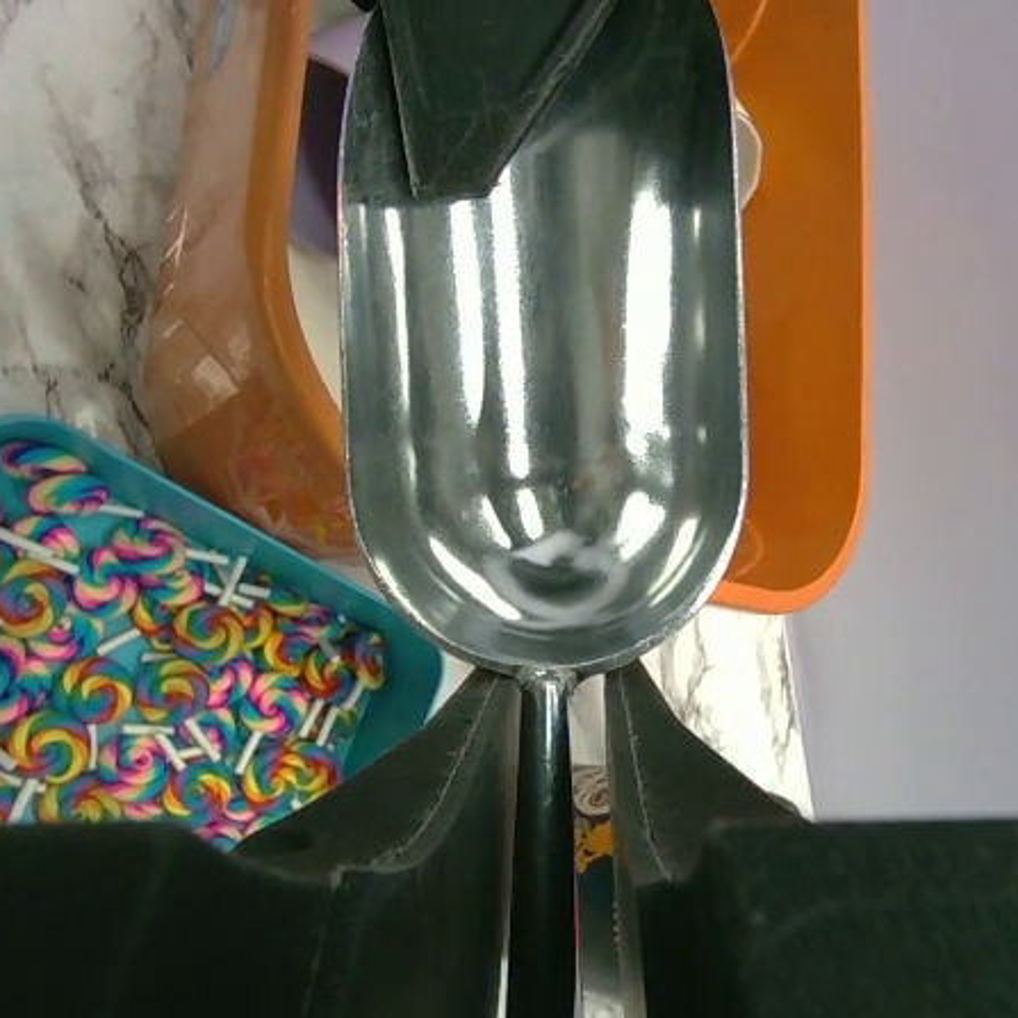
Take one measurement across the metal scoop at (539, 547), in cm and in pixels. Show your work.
Actual size ≈ 5.4 cm
Edge pixels: (367, 555), (733, 540)
Size in the image = √((733 − 367)² + (555 − 540)²) = 366 px
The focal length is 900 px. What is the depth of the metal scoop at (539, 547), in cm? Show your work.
Distance = focal length × actual size ÷ size in the image = 900 × 5.4 ÷ 366 = 13.3 cm
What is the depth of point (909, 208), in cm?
53.6
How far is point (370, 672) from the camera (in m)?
0.379
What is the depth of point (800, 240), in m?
0.441
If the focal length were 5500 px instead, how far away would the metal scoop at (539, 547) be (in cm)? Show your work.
Distance = focal length × actual size ÷ size in the image = 5500 × 5.4 ÷ 366 = 81.1 cm
